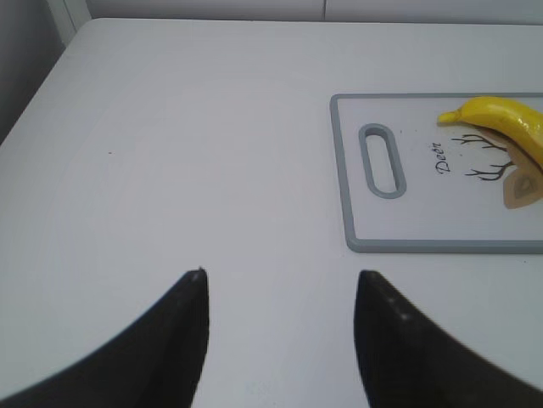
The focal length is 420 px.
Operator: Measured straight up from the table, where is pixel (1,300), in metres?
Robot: 0.000m
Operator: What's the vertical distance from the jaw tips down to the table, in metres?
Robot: 0.223m
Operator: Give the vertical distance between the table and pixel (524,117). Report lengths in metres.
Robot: 0.036m
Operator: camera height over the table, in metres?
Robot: 0.336m
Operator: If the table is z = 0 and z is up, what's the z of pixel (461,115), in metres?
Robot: 0.018m
